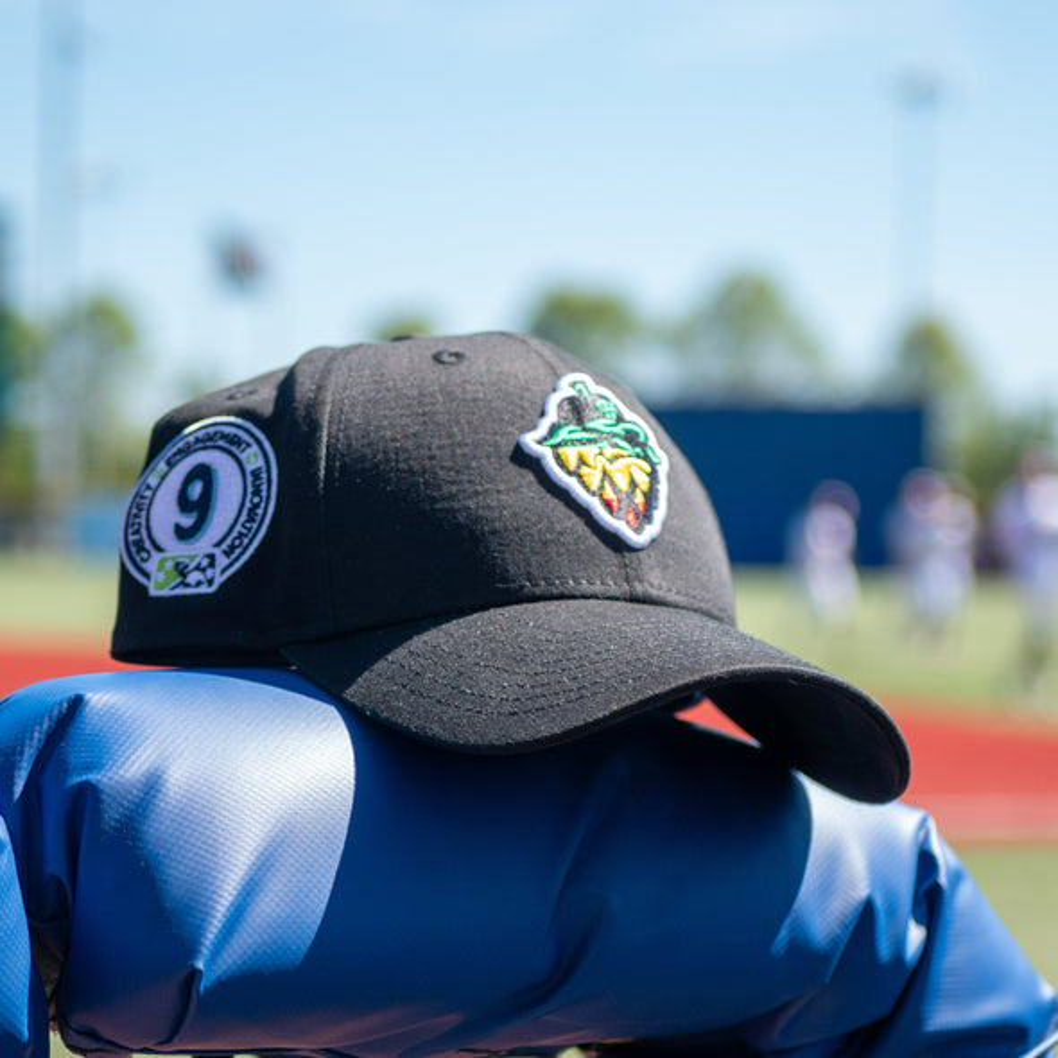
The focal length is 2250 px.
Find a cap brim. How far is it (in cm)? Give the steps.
Pixel: (607, 685)
Opposite edges: (289, 648), (897, 728)
Span in pixels = √((897 - 289)² + (728 - 648)²) = 613 px
True span ≈ 18.6 cm
Depth = focal length · true span / span in pixels = 2250 · 18.6 / 613 = 68.3 cm
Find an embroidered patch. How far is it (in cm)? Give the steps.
Pixel: (199, 508)
Opposite edges: (149, 590), (253, 425)
Span in pixels = √((253 - 149)² + (590 - 425)²) = 195 px
True span ≈ 6.4 cm
Depth = focal length · true span / span in pixels = 2250 · 6.4 / 195 = 73.8 cm
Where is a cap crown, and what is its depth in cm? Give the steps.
Pixel: (415, 506)
Opposite edges: (130, 522), (694, 474)
Span in pixels = √((694 - 130)² + (522 - 474)²) = 566 px
True span ≈ 17.9 cm
Depth = focal length · true span / span in pixels = 2250 · 17.9 / 566 = 71.2 cm
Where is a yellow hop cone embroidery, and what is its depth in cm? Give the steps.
Pixel: (603, 458)
Opposite edges: (555, 391), (657, 533)
Span in pixels = √((657 - 555)² + (533 - 391)²) = 175 px
True span ≈ 5.6 cm
Depth = focal length · true span / span in pixels = 2250 · 5.6 / 175 = 72.0 cm
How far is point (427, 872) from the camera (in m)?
0.655
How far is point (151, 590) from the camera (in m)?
0.735
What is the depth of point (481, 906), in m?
0.654
